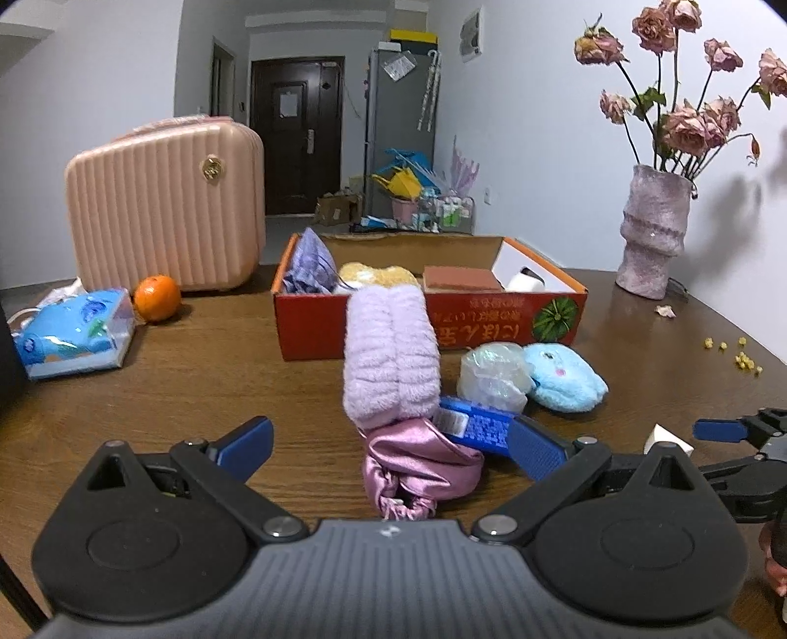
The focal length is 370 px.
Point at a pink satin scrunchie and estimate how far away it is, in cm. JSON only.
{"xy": [408, 455], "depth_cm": 19.8}
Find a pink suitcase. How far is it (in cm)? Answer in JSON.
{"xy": [170, 198], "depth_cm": 39.2}
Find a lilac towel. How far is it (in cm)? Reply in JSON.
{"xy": [392, 356], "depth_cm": 20.5}
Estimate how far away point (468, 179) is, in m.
2.071
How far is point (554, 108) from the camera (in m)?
1.108
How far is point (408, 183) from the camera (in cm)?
249.5
